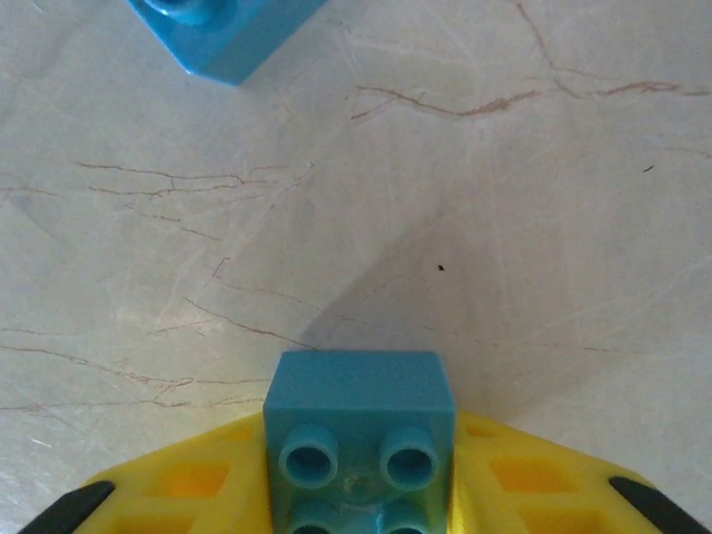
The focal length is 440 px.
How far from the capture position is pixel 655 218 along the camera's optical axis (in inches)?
3.05

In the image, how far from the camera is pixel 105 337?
0.09m

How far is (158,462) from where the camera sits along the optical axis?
68 mm

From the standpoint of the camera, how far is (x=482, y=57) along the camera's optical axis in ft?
0.23

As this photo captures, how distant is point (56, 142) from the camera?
79 millimetres

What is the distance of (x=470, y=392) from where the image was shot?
90mm

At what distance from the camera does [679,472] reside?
3.68 inches

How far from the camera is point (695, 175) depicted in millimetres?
75

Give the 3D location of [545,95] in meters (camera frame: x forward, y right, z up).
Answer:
(0.072, 0.033, 0.029)

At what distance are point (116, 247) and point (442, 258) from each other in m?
0.06

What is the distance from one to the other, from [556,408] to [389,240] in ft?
0.17

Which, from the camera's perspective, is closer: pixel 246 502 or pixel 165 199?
pixel 246 502

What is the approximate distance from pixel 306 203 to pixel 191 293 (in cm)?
3.0

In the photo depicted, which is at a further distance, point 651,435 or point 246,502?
point 651,435

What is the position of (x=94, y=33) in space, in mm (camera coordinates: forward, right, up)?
(73, -43, 40)

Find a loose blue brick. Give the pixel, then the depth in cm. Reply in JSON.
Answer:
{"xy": [223, 35], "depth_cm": 5.4}

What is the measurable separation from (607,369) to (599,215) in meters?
0.03
